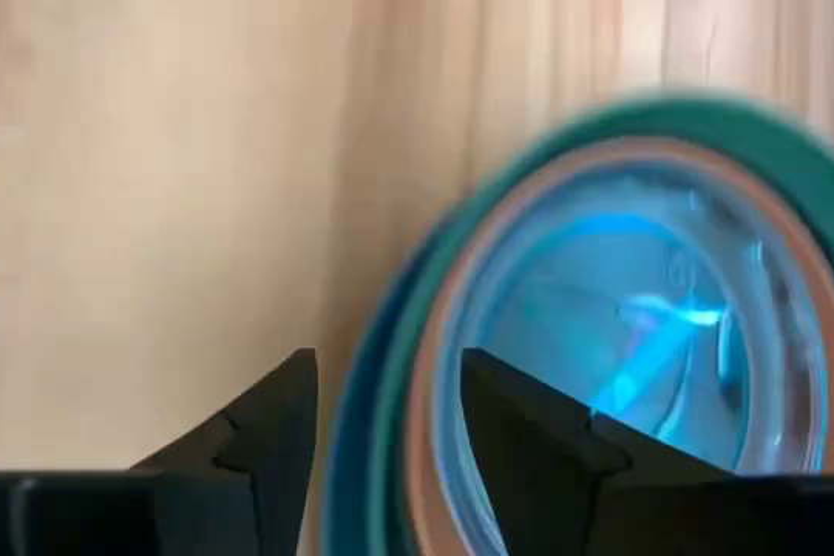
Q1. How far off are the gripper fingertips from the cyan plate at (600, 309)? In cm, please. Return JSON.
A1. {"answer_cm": 11.4}

